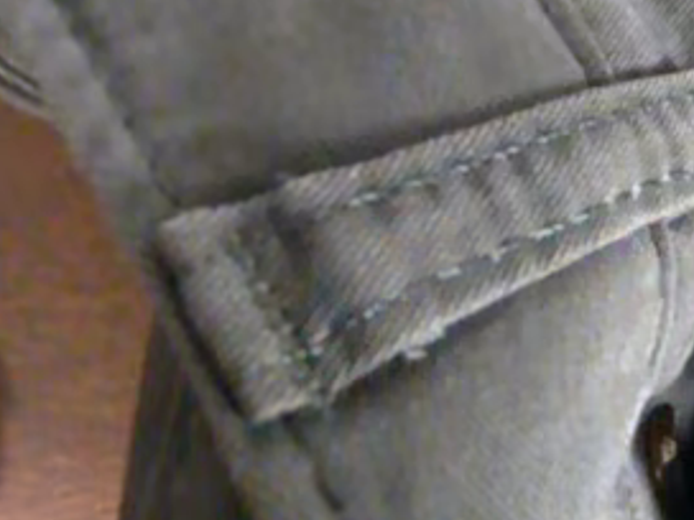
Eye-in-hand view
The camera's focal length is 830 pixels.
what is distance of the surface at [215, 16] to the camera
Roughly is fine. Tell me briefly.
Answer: The range from the camera to the surface at [215, 16] is 10 centimeters.
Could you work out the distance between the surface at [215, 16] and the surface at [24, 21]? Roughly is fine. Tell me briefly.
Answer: The 3D distance between the surface at [215, 16] and the surface at [24, 21] comes to 2 centimeters.
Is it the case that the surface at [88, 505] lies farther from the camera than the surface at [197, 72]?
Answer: Yes
